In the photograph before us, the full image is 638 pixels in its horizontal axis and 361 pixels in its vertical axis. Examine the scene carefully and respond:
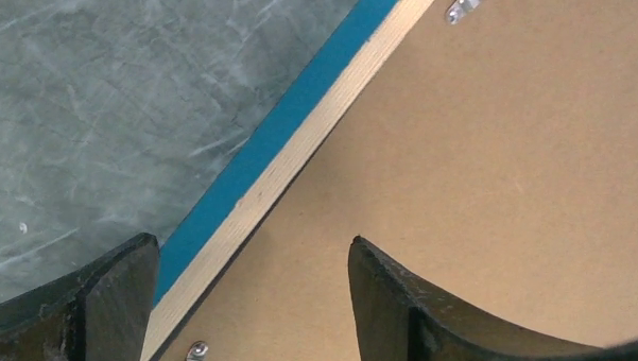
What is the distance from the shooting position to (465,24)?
20.9 cm

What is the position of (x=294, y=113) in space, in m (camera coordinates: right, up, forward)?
(-0.010, 0.026, 0.181)

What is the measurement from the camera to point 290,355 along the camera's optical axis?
209mm

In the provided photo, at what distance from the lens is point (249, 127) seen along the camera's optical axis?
0.612ft

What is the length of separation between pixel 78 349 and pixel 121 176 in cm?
8.9

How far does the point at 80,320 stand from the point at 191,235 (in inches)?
3.66

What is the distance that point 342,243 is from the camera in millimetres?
206

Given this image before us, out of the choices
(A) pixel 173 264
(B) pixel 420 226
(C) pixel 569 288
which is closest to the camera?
(A) pixel 173 264

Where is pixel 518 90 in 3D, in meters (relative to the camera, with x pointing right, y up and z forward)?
(0.096, 0.043, 0.234)

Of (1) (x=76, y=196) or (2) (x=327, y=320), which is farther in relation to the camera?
(2) (x=327, y=320)

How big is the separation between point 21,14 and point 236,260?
0.366 ft

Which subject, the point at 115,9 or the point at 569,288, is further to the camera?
the point at 569,288

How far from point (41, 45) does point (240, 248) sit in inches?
3.91

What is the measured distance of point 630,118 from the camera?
27.6 centimetres

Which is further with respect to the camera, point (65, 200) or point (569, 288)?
point (569, 288)

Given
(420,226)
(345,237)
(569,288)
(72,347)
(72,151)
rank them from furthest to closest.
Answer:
(569,288) → (420,226) → (345,237) → (72,151) → (72,347)

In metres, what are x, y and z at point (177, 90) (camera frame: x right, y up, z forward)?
(-0.051, 0.032, 0.161)

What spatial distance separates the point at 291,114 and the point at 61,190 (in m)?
0.089

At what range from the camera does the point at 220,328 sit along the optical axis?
188mm

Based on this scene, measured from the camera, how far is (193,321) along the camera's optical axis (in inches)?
7.10

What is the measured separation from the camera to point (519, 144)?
243mm

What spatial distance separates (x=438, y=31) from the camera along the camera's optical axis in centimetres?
20.2

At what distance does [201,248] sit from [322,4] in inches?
4.22
